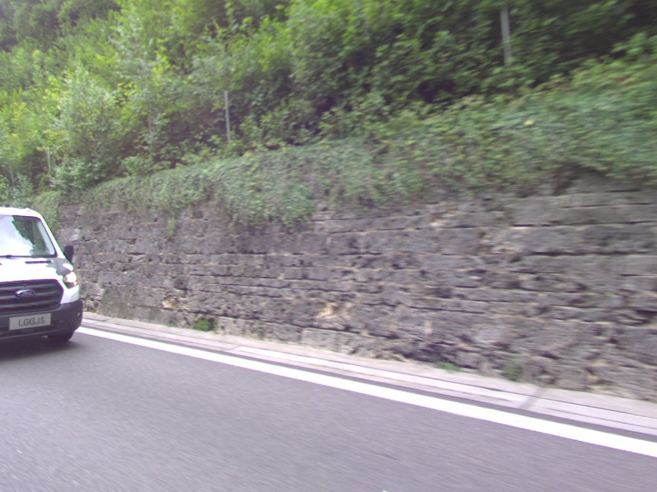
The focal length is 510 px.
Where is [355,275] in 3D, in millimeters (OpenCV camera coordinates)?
(351, 384, 6733)

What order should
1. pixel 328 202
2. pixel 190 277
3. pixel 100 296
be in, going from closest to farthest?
1. pixel 328 202
2. pixel 190 277
3. pixel 100 296

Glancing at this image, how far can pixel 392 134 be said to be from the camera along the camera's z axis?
22.9 ft

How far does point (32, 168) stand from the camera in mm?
15053

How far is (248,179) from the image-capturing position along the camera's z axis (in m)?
8.35

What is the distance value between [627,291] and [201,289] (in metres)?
6.10

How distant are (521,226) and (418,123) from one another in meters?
1.99

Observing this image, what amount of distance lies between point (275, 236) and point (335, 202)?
1.19 metres

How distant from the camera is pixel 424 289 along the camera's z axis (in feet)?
20.1

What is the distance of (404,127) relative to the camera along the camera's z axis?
6.90 metres

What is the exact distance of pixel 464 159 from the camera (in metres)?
6.22

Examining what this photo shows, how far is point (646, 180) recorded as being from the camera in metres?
5.10

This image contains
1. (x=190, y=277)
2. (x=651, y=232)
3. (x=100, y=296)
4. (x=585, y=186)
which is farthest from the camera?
(x=100, y=296)

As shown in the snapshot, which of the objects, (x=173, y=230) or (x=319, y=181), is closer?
(x=319, y=181)

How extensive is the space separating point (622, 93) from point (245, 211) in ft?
17.0

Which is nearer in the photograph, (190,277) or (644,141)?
(644,141)

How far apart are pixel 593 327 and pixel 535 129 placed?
7.11ft

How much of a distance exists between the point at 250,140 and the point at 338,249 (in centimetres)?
342

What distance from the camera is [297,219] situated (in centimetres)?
744

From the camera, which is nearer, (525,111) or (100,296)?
(525,111)

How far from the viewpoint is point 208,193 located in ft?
29.7

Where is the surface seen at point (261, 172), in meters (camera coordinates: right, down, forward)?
(-1.11, -1.18, 8.32)

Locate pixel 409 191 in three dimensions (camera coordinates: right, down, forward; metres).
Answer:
(1.01, -0.68, 6.50)
